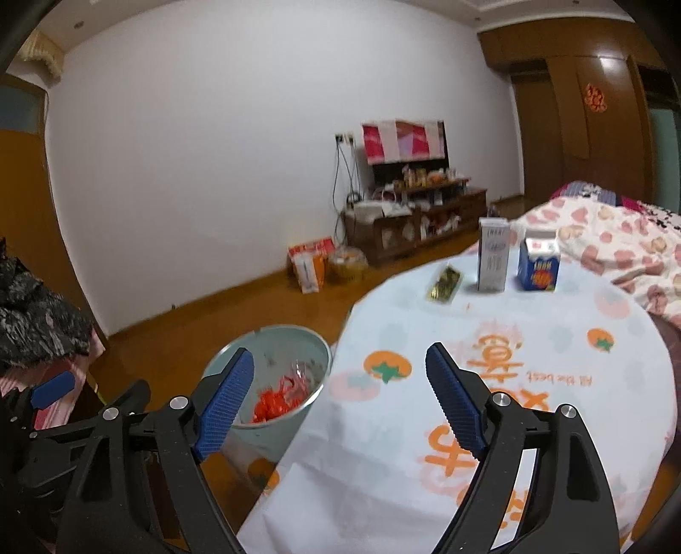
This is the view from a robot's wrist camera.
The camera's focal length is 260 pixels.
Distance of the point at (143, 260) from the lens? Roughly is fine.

1.66 metres.

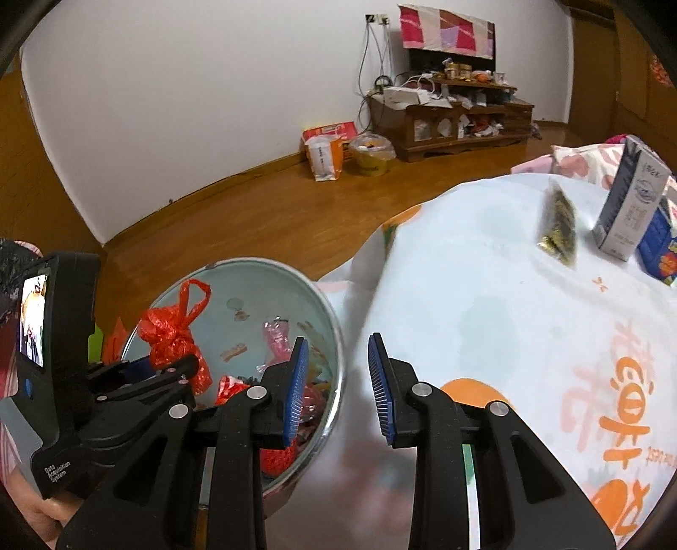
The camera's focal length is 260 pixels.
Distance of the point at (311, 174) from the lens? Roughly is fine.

1.63 metres.

